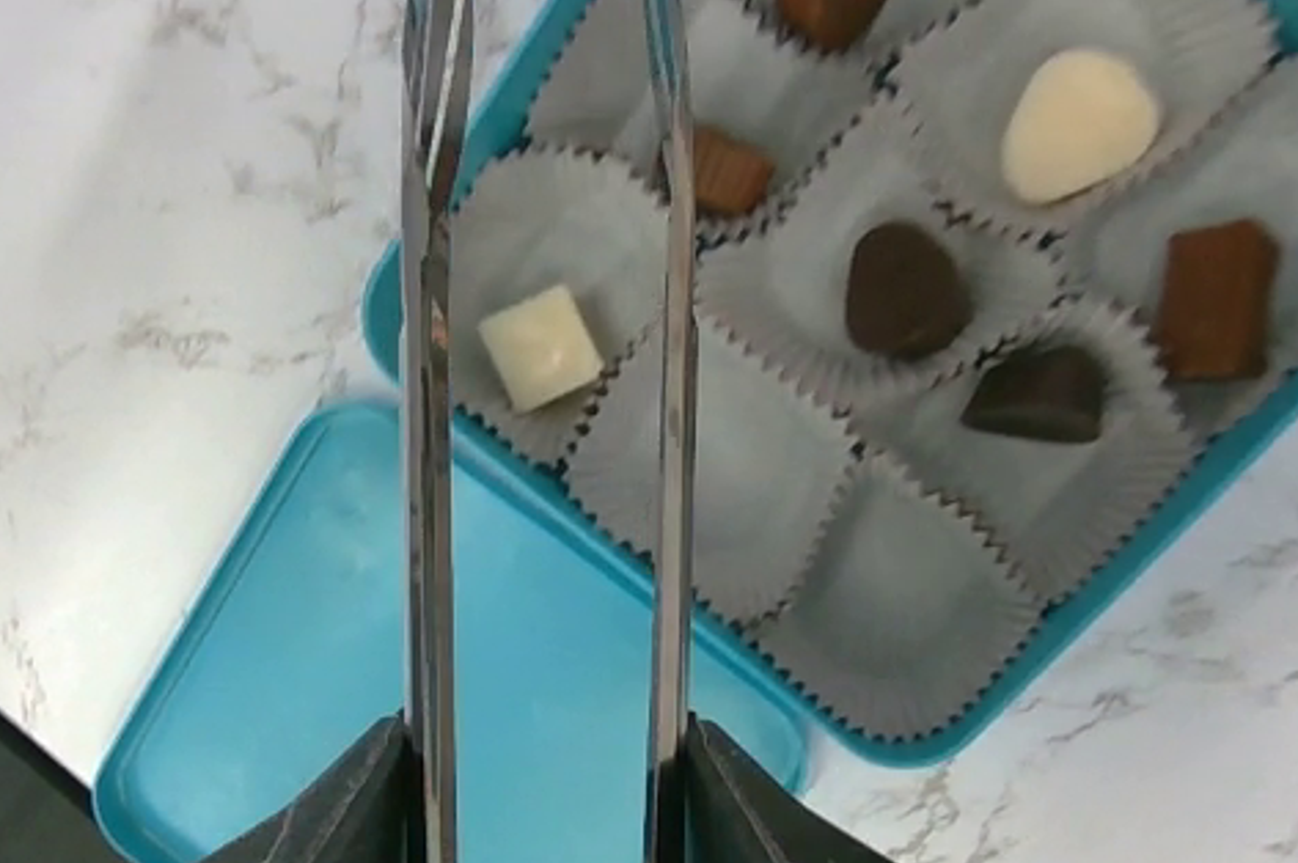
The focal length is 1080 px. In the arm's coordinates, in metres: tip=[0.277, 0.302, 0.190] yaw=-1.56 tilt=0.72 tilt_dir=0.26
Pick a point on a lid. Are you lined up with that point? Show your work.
Lid: at (284, 660)
Spot straight below the gripper: (675, 560)
Error right in the picture ≈ -0.129 m
Error up in the picture ≈ -0.037 m
Picture right, in the arm's axes = (cos(yaw), sin(yaw)) = (cos(-1.56), sin(-1.56)) = (0.011, -1.000)
Picture up, in the arm's axes = (-sin(yaw), cos(yaw)) = (1.000, 0.011)
Move = error right × picture right + error up × picture up = -0.129 × (0.011, -1.000) + (-0.037) × (1.000, 0.011) = (-0.038, 0.129) m
Target = tip + move = (0.277, 0.302) + (-0.038, 0.129) = (0.239, 0.431) m
Distance to move = √((-0.038)² + 0.129²) = 0.134 m
Lined up (within 0.02 m)? 0.134 ≥ 0.02, so no
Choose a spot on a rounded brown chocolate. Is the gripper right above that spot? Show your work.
Rounded brown chocolate: at (908, 303)
Spot straight below the gripper: (675, 560)
Error right in the picture ≈ 0.061 m
Error up in the picture ≈ 0.069 m
Picture right, in the arm's axes = (cos(yaw), sin(yaw)) = (cos(-1.56), sin(-1.56)) = (0.011, -1.000)
Picture up, in the arm's axes = (-sin(yaw), cos(yaw)) = (1.000, 0.011)
Move = error right × picture right + error up × picture up = 0.061 × (0.011, -1.000) + 0.069 × (1.000, 0.011) = (0.070, -0.060) m
Target = tip + move = (0.277, 0.302) + (0.070, -0.060) = (0.347, 0.242) m
Distance to move = √(0.070² + (-0.060)²) = 0.092 m
Lined up (within 0.02 m)? 0.092 ≥ 0.02, so no
